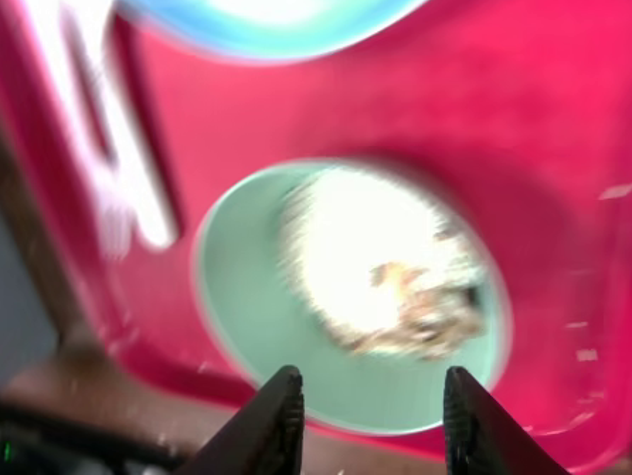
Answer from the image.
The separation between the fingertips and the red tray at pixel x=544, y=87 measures 4.6 in.
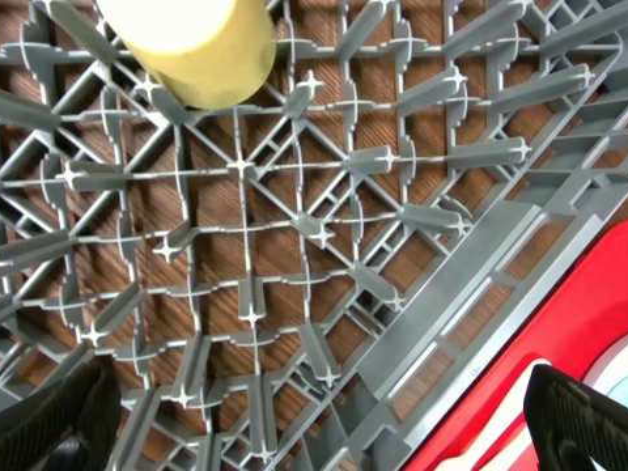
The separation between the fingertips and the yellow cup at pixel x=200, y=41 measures 5.5 in.
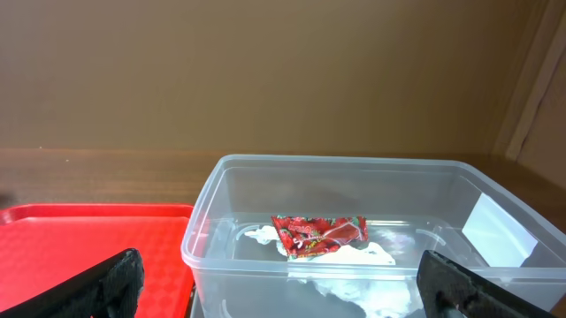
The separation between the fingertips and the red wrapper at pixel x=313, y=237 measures 9.4 in.
